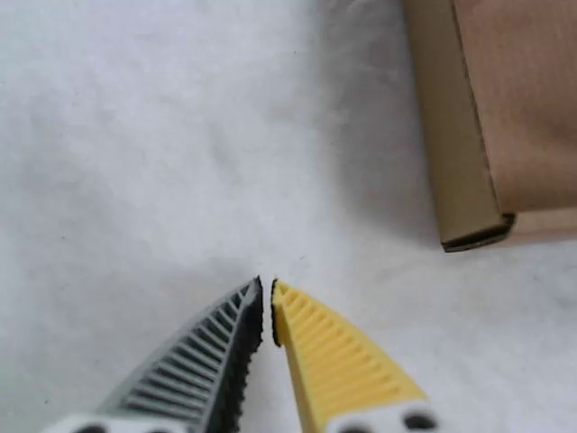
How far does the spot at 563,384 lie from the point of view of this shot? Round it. About 0.14 meters.
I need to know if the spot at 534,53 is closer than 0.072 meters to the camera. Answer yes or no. No.
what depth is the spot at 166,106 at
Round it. About 0.17 meters.
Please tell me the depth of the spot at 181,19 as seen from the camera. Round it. About 0.18 meters.
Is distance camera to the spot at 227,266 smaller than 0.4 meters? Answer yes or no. Yes.
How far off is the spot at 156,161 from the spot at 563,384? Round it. About 0.17 meters.
